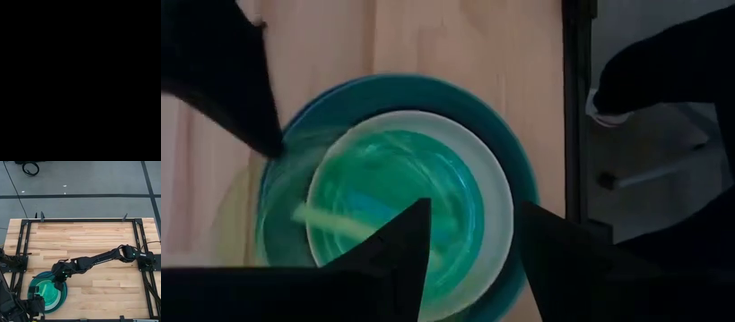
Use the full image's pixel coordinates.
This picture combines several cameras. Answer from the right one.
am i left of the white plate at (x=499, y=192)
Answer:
yes
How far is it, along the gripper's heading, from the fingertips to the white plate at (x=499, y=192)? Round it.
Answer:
0.13 meters
